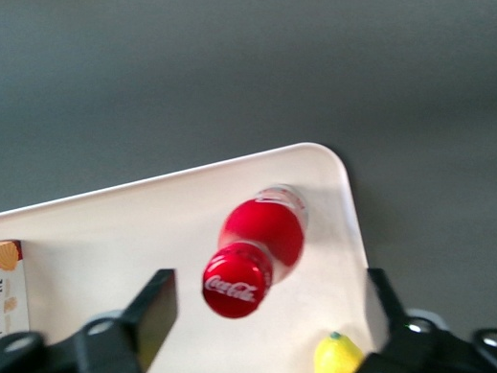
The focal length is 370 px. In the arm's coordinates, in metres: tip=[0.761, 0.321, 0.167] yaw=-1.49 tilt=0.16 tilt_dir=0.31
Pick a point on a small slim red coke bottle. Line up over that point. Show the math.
Small slim red coke bottle: at (256, 254)
Spot straight below the gripper: (266, 279)
Gap right in the picture: about -0.004 m
Gap up in the picture: about 0.010 m
Picture right, in the arm's axes = (cos(yaw), sin(yaw)) = (cos(-1.49), sin(-1.49)) = (0.081, -0.997)
Picture up, in the arm's axes = (-sin(yaw), cos(yaw)) = (0.997, 0.081)
Move = gap right * picture right + gap up * picture up = -0.004 * (0.081, -0.997) + 0.010 * (0.997, 0.081) = (0.010, 0.005) m
Target = tip + move = (0.761, 0.321) + (0.010, 0.005) = (0.771, 0.326) m
Distance to move = sqrt(0.010^2 + 0.005^2) = 0.011 m
Lined up to begin with (within 0.02 m)? 0.011 < 0.02, so yes
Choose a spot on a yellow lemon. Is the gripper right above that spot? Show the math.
Yellow lemon: at (336, 360)
Spot straight below the gripper: (266, 279)
Gap right in the picture: about 0.039 m
Gap up in the picture: about -0.105 m
Picture right, in the arm's axes = (cos(yaw), sin(yaw)) = (cos(-1.49), sin(-1.49)) = (0.081, -0.997)
Picture up, in the arm's axes = (-sin(yaw), cos(yaw)) = (0.997, 0.081)
Move = gap right * picture right + gap up * picture up = 0.039 * (0.081, -0.997) + (-0.105) * (0.997, 0.081) = (-0.102, -0.047) m
Target = tip + move = (0.761, 0.321) + (-0.102, -0.047) = (0.659, 0.274) m
Distance to move = sqrt((-0.102)^2 + (-0.047)^2) = 0.112 m
Lined up (within 0.02 m)? 0.112 >= 0.02, so no
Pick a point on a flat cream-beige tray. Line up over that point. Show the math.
Flat cream-beige tray: at (123, 221)
Spot straight below the gripper: (266, 279)
Gap right in the picture: about -0.149 m
Gap up in the picture: about 0.000 m
Picture right, in the arm's axes = (cos(yaw), sin(yaw)) = (cos(-1.49), sin(-1.49)) = (0.081, -0.997)
Picture up, in the arm's axes = (-sin(yaw), cos(yaw)) = (0.997, 0.081)
Move = gap right * picture right + gap up * picture up = -0.149 * (0.081, -0.997) + 0.000 * (0.997, 0.081) = (-0.012, 0.149) m
Target = tip + move = (0.761, 0.321) + (-0.012, 0.149) = (0.749, 0.470) m
Distance to move = sqrt((-0.012)^2 + 0.149^2) = 0.149 m
Lined up to begin with (within 0.02 m)? 0.149 >= 0.02, so no
